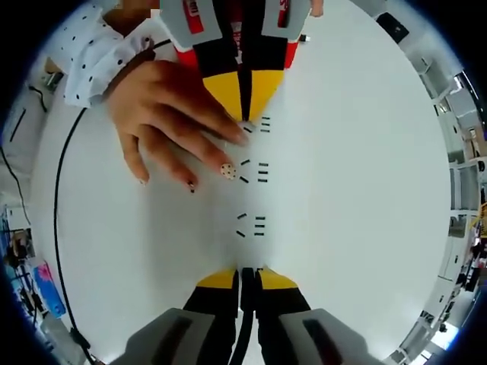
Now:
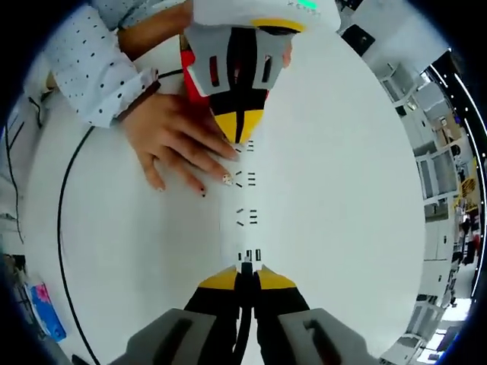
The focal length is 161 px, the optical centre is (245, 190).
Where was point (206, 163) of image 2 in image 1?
[198, 146]
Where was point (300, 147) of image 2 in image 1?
[334, 131]
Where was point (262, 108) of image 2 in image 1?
[280, 69]
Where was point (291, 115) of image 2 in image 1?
[323, 87]
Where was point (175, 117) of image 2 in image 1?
[159, 88]
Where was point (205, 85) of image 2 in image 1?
[181, 32]
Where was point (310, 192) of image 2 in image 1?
[341, 196]
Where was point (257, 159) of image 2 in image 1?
[273, 143]
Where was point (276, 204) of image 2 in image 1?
[294, 209]
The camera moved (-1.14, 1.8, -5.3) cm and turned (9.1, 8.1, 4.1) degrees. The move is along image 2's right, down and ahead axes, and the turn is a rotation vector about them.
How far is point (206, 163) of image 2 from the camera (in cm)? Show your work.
Match in image 1: (198, 146)
Lens distortion: small
With the camera's turn undone = (198, 146) rotated by (-9.1, -8.1, -4.1) degrees = (172, 175)
Parallax in x = 172 - 206 = -34 px
Pixels from centre = 172 - 245 = -73 px
Depth = (focal length * move right - pixels from centre * move ahead) / parallax = (161 * (-1.14) - (-73) * (-5.3)) / (-34) = (-183.54 - 386.9) / (-34) = -570.44 / (-34) = 16.8 cm
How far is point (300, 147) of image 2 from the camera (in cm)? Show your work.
Match in image 1: (334, 131)
Lens distortion: too large to triangulate
Estimated depth ≈ 20.2 cm
